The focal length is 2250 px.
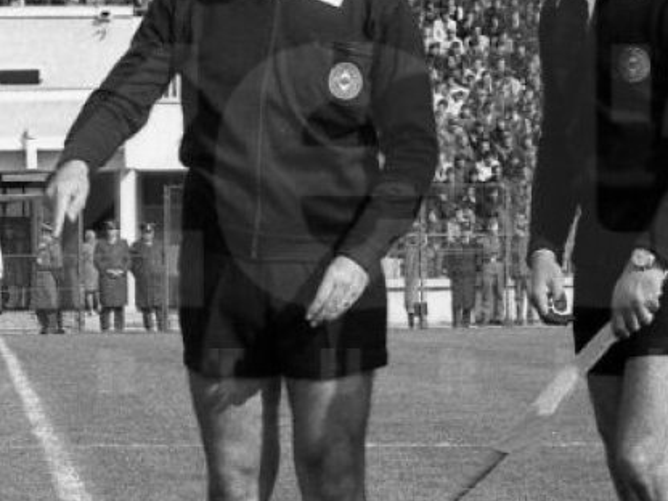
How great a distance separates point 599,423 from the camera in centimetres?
613

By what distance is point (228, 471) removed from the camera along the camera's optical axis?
5.50 metres

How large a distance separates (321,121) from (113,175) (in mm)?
41960

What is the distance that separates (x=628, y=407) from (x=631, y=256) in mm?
388

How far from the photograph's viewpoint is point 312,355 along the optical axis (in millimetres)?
5394

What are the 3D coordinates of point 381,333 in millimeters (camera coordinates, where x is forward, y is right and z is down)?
(5447, 113, 199)

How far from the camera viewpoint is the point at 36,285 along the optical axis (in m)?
34.5

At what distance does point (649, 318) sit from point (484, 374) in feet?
51.3

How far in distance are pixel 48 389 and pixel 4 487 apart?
7837 mm

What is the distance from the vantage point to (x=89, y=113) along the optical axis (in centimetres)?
572

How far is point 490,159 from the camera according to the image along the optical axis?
41.4 metres

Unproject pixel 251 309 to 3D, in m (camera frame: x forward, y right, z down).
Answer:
(5.44, -0.20, 0.14)

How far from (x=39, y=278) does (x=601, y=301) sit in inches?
1104

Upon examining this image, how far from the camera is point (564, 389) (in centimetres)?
501

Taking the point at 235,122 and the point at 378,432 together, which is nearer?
the point at 235,122

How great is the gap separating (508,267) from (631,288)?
3140 cm

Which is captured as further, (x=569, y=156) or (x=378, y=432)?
(x=378, y=432)

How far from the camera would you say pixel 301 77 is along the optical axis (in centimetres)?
550

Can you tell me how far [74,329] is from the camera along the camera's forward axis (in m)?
35.1

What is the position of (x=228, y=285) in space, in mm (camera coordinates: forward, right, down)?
(5490, -256, 84)

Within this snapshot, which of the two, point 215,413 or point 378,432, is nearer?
point 215,413
